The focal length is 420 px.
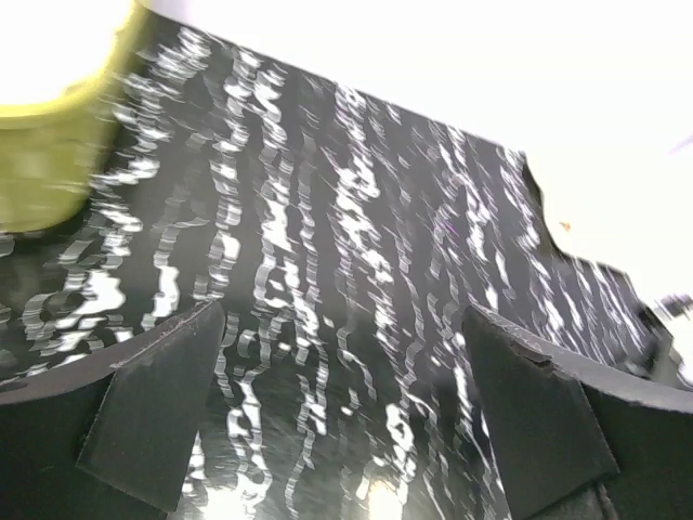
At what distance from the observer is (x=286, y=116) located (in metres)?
0.582

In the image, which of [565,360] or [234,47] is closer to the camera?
[565,360]

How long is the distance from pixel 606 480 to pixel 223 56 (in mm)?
643

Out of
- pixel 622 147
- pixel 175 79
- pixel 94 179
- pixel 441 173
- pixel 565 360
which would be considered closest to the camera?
pixel 565 360

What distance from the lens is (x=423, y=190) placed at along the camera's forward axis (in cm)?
64.2

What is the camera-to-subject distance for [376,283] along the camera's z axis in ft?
1.698

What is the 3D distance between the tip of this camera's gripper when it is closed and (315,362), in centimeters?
29.8

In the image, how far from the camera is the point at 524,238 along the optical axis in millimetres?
703

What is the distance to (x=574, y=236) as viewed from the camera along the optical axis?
76.2 cm

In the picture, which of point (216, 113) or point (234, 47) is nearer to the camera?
point (216, 113)

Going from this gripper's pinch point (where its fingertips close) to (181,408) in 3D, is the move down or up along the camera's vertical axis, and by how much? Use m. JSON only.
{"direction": "down", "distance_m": 0.020}

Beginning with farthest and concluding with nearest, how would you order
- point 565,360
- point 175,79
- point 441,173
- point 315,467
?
point 441,173, point 175,79, point 315,467, point 565,360

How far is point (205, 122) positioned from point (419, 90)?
363 mm

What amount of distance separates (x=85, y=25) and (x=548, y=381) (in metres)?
0.368

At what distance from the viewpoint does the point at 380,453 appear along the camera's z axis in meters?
0.420

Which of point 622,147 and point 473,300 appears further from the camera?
point 622,147

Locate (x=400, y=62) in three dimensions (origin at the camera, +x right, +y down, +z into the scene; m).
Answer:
(0.080, -0.310, 0.645)

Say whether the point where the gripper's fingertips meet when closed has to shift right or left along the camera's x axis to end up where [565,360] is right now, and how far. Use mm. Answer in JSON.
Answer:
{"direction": "right", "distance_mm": 52}

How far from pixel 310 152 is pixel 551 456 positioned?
20.71 inches

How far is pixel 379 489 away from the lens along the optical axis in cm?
40.4

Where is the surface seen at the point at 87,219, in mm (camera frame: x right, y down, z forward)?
(-247, -42, 396)

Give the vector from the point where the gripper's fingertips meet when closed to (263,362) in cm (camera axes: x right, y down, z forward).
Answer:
(-8.0, 7.6, 26.1)

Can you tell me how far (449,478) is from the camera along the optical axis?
1.450ft

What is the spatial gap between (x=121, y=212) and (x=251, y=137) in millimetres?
194

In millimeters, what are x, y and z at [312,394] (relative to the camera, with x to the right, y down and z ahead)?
(-35, 129, 417)

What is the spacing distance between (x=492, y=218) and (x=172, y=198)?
0.486 meters

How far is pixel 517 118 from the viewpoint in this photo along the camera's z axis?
760 millimetres
